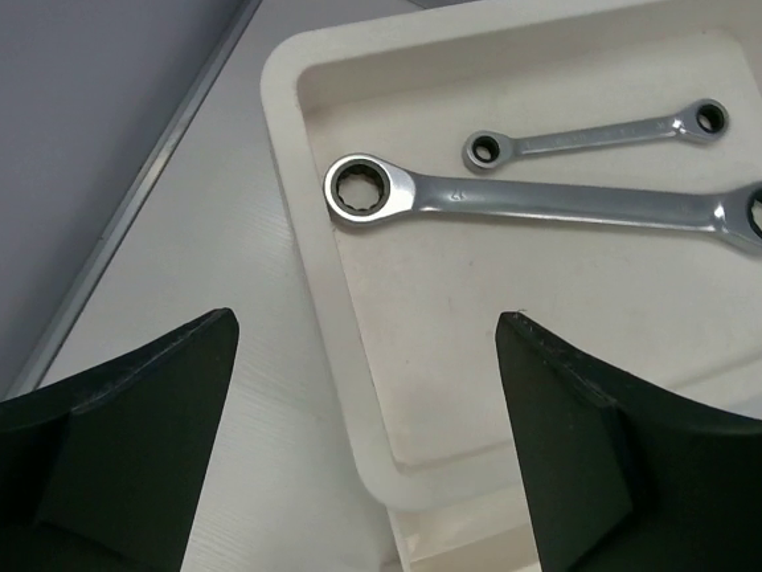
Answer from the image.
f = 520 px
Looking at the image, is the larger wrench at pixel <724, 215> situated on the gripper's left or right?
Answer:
Right
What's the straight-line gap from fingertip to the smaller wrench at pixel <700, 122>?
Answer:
Approx. 21.3 centimeters
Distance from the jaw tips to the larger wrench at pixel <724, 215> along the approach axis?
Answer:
Approx. 9.1 centimeters
